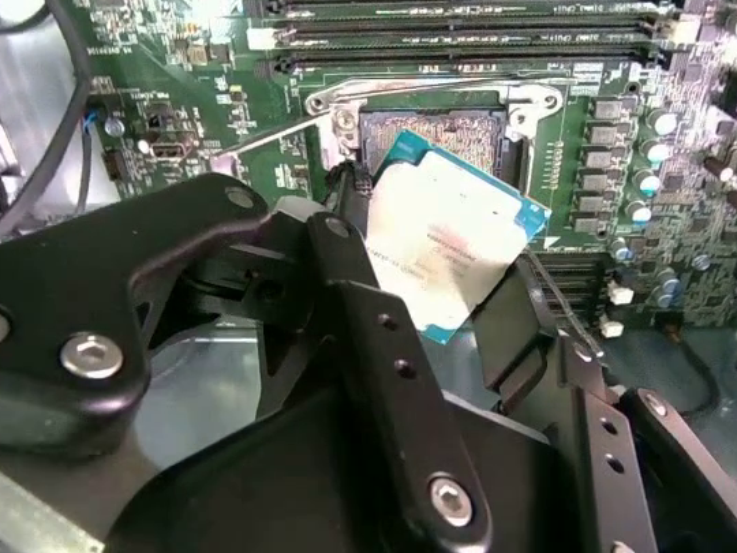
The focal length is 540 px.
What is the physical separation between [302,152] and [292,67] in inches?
1.54

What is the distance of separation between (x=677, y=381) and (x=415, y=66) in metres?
0.186

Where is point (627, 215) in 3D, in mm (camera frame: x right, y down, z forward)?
(116, -28, 237)

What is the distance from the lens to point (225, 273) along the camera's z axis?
10.5 centimetres

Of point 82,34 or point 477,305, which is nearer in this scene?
point 477,305

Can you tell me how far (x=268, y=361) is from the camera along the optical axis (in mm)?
111

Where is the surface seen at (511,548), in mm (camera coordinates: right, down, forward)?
(19, 36, 70)

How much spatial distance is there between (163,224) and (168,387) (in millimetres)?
194

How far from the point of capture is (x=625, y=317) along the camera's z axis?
272 mm

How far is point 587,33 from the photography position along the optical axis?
19.7 cm

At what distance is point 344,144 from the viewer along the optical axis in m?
0.227

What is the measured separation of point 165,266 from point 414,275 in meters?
0.081

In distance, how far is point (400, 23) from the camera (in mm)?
200

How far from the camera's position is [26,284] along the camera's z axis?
0.069 metres

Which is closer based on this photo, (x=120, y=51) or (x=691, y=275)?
(x=120, y=51)

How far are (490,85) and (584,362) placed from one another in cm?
13.3

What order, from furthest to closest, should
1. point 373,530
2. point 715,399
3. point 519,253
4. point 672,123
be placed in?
point 715,399, point 672,123, point 519,253, point 373,530

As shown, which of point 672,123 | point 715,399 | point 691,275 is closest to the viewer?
point 672,123

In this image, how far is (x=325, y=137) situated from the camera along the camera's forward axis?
0.219 m

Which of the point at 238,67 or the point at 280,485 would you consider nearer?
the point at 280,485

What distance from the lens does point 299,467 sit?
2.71 inches

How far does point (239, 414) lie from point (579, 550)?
200 mm

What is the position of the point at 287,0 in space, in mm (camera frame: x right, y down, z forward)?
(-29, -100, 195)
